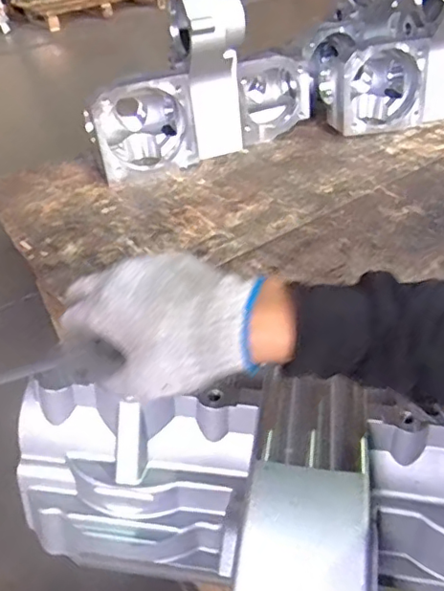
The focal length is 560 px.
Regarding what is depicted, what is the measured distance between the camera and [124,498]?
1.509 ft

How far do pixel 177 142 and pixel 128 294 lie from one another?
901 mm

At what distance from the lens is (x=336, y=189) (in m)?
1.02

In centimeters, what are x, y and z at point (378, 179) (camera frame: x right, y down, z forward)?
(30.1, -22.4, 104.8)

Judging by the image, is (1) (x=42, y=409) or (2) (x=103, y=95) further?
(2) (x=103, y=95)

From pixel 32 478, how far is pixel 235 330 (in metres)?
0.26

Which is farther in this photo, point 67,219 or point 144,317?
point 67,219

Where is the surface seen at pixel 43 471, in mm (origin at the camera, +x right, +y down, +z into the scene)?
(-147, 145, 493)

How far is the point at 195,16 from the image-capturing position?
983 mm

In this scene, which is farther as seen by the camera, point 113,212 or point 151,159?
point 151,159

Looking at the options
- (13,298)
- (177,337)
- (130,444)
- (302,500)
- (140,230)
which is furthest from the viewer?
(13,298)

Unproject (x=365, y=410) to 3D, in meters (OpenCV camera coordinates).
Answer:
(0.109, 0.086, 0.427)

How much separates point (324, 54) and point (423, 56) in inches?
13.59

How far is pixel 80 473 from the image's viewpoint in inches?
18.90

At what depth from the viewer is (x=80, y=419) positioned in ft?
1.57

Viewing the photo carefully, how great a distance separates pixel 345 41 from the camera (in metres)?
1.33

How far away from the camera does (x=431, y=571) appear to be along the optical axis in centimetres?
44.6

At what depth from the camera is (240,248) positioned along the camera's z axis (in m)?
0.89

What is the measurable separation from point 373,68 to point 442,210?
0.52 m

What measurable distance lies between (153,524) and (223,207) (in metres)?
0.65

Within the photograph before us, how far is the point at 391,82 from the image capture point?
1.30 m

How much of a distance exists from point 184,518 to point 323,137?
39.06 inches

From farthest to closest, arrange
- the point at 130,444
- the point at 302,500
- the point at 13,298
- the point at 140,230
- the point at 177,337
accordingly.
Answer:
the point at 13,298, the point at 140,230, the point at 130,444, the point at 302,500, the point at 177,337
